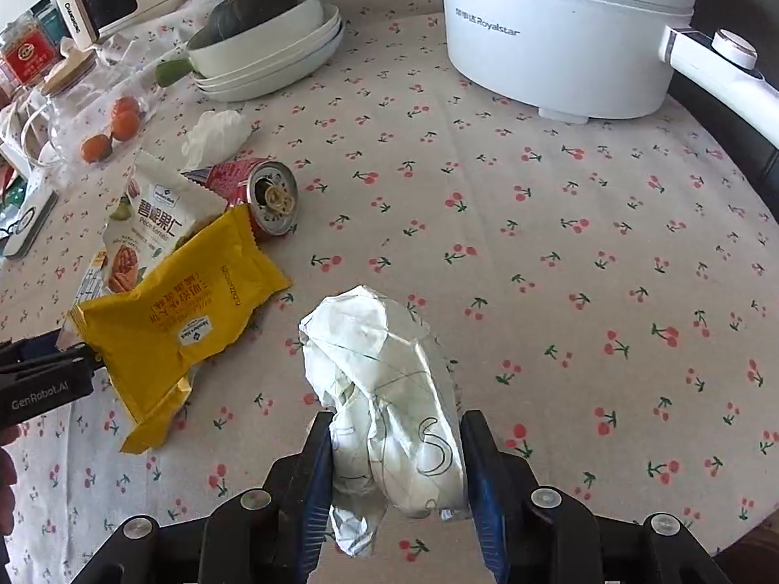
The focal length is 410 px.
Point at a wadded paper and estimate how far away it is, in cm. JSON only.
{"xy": [391, 384], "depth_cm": 9.7}
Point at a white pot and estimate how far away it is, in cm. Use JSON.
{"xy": [564, 9], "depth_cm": 19.3}
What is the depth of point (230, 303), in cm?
21.3
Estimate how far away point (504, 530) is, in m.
0.070
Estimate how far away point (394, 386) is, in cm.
9.7
